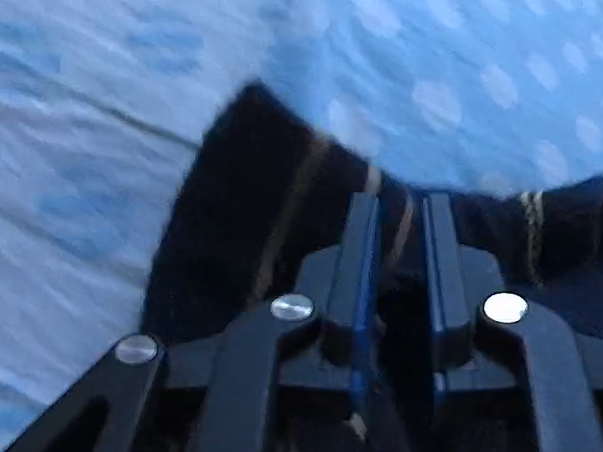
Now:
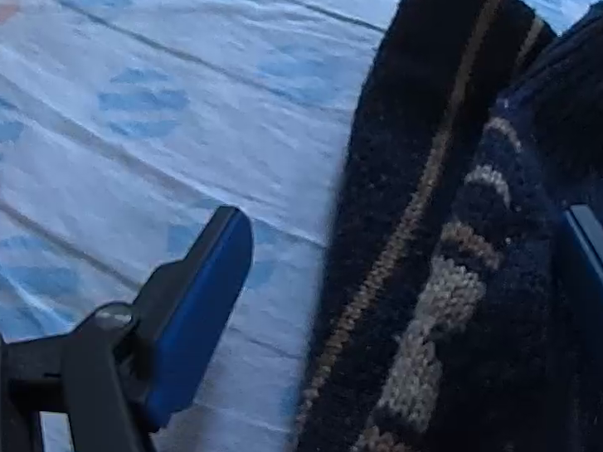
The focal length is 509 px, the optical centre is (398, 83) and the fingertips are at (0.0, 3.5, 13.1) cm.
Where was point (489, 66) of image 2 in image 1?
[307, 232]
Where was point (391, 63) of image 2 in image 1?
[183, 240]
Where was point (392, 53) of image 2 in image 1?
[186, 226]
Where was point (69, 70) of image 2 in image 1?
out of view
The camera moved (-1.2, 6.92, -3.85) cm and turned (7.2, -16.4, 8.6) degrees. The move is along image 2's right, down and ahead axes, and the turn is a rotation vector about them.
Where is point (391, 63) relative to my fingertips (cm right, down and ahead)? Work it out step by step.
Same point in image 1: (183, 240)
Lens distortion: large, but it has little effect on this depth
With the camera's turn undone = (183, 240) rotated by (-7.2, 16.4, -8.6) degrees = (363, 319)
Disparity in y = 319 - 63 = 256 px
Pixels from centre = 319 - 83 = 236 px
Depth = (focal length * move down - pixels from centre * move ahead) / disparity = (509 * 6.92 - 236 * (-3.85)) / 256 = (3522.28 - (-908.6)) / 256 = 4430.88 / 256 = 17.3 cm
Right of the camera = (x - centre x) * depth / focal length = (391 - 398) * 17.3 / 509 = -0.2 cm
Down from the camera = (y - centre y) * depth / focal length = (63 - 83) * 17.3 / 509 = -0.7 cm
Offset = (right, down, depth) - fingertips = (-0.2, -0.7, 17.3) - (0.0, 3.5, 13.1) = (-0.2, -4.2, 4.2) cm
Between the fingers? no
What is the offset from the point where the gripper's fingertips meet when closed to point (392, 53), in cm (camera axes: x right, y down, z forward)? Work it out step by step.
Same point in image 1: (186, 226)
Lens distortion: large, but it has little effect on this depth
With the camera's turn undone = (186, 226) rotated by (-7.2, 16.4, -8.6) degrees = (364, 305)
Disparity in y = 305 - 53 = 252 px
Pixels from centre = 305 - 83 = 222 px
Depth = (focal length * move down - pixels from centre * move ahead) / disparity = (509 * 6.92 - 222 * (-3.85)) / 252 = (3522.28 - (-854.7)) / 252 = 4376.98 / 252 = 17.4 cm
Right of the camera = (x - centre x) * depth / focal length = (392 - 398) * 17.4 / 509 = -0.2 cm
Down from the camera = (y - centre y) * depth / focal length = (53 - 83) * 17.4 / 509 = -1.0 cm
Offset = (right, down, depth) - fingertips = (-0.2, -1.0, 17.4) - (0.0, 3.5, 13.1) = (-0.2, -4.5, 4.3) cm
Between the fingers? no
